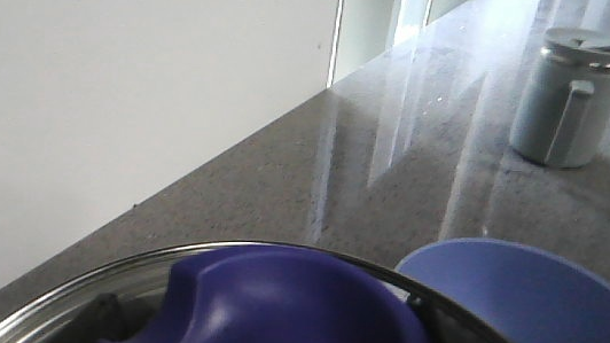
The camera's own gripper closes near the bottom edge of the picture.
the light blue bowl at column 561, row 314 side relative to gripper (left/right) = Right.
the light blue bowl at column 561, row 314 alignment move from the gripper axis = Right by 0.19 meters and down by 0.14 meters.
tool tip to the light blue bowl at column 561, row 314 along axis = 0.21 meters.
